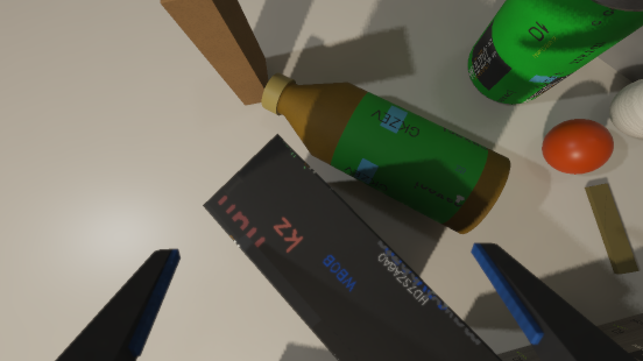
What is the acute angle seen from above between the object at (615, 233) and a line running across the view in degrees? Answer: 79
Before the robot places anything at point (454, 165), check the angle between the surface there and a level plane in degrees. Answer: 2
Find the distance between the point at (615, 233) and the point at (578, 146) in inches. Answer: 3.0
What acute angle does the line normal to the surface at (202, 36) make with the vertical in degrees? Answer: 90
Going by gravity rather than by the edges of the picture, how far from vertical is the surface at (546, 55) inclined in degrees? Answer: 0
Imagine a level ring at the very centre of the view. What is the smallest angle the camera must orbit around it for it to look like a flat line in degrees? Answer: 81
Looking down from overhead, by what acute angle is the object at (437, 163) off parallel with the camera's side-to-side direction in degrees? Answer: 29
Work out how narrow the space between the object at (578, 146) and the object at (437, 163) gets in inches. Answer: 1.5
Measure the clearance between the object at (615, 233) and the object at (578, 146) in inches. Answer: 0.6
